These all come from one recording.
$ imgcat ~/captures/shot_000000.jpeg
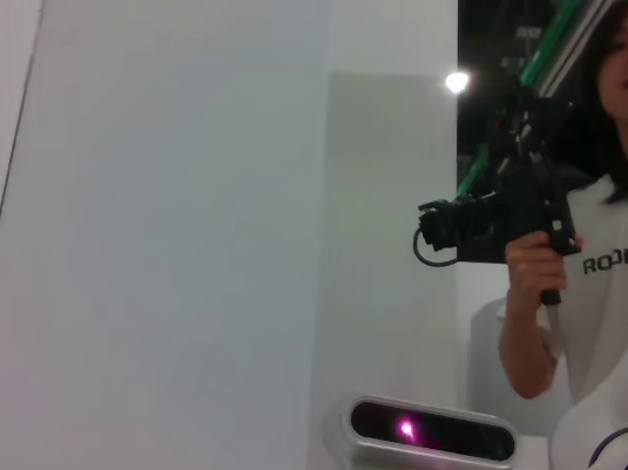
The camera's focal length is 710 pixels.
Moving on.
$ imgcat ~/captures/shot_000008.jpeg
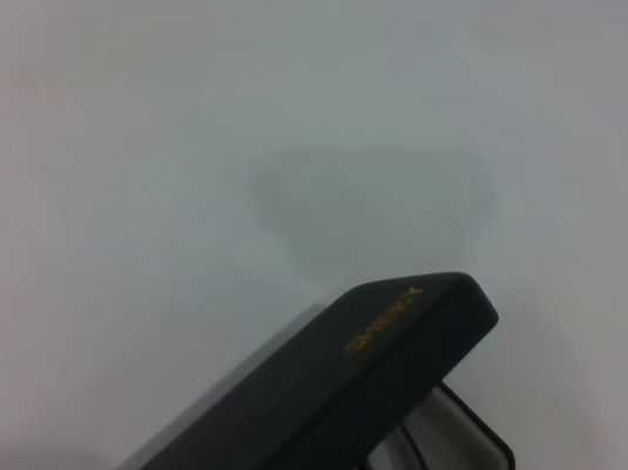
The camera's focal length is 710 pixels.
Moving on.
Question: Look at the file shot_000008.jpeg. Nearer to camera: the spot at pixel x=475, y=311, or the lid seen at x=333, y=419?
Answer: I'd say the lid seen at x=333, y=419.

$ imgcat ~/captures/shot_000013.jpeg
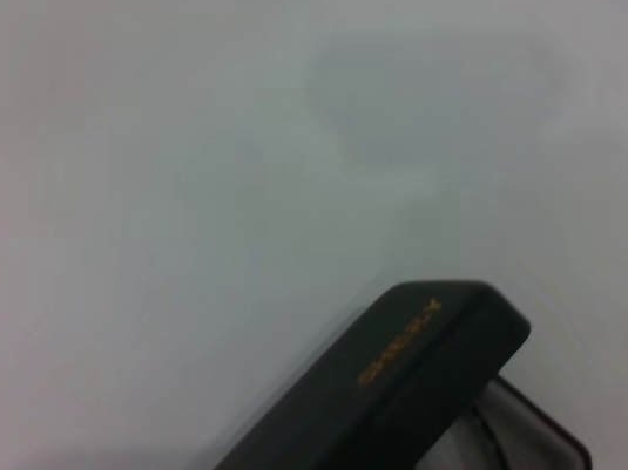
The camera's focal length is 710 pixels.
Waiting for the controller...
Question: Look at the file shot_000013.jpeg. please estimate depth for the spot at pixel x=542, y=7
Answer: That's 29.9 cm.

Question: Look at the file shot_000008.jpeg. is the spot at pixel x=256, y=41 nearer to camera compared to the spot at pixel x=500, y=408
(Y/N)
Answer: N

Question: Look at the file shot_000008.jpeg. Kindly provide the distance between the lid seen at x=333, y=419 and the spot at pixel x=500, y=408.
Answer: Best guess: 11.6 cm.

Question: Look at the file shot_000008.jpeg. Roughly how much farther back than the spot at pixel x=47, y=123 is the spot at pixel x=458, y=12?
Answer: Just about 7.3 cm.

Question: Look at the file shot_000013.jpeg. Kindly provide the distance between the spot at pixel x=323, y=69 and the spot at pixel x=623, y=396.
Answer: Best guess: 16.6 cm.

